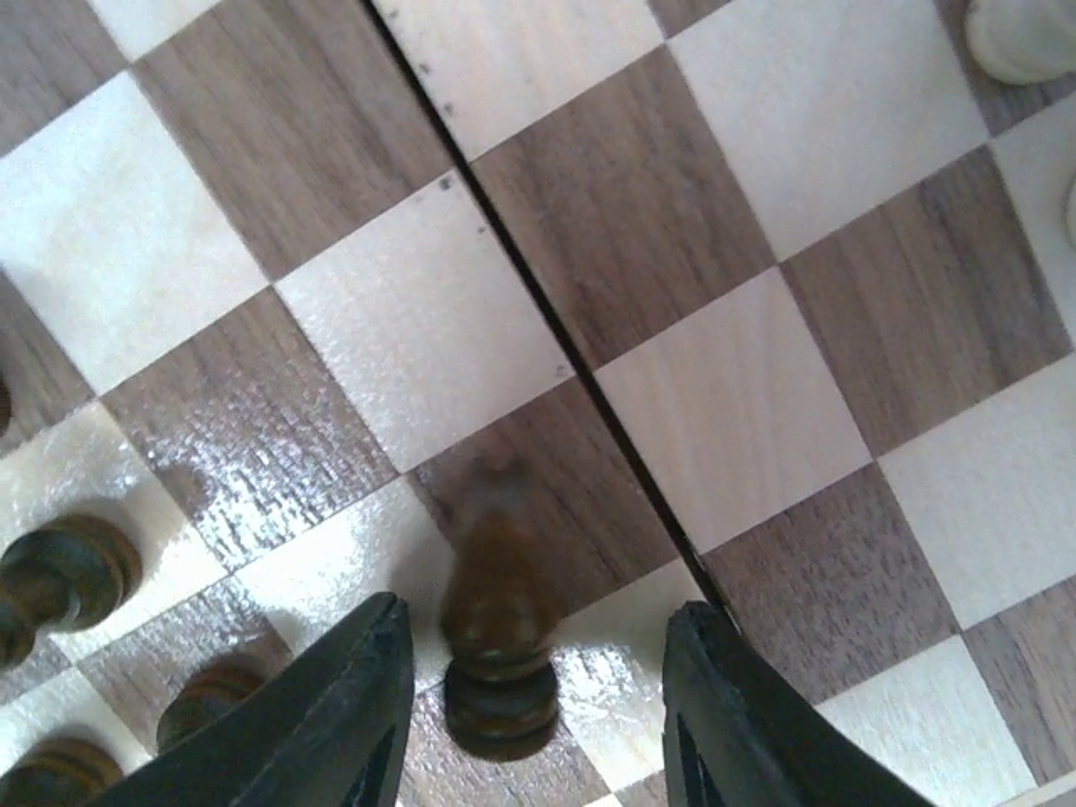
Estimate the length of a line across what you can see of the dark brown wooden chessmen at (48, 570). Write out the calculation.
Physical size ≈ 1.4 cm
Edge pixels: (29, 533), (78, 629)
Size in the image = √((78 - 29)² + (629 - 533)²) = 108 px
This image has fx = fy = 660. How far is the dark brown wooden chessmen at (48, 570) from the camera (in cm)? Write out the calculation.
Depth = focal length · physical size / size in the image = 660 · 1.4 / 108 = 8.6 cm
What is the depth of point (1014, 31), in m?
0.074
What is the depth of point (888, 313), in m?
0.086
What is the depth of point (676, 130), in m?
0.081
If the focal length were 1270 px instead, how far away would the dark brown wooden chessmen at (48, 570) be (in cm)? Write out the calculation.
Depth = focal length · physical size / size in the image = 1270 · 1.4 / 108 = 16.5 cm
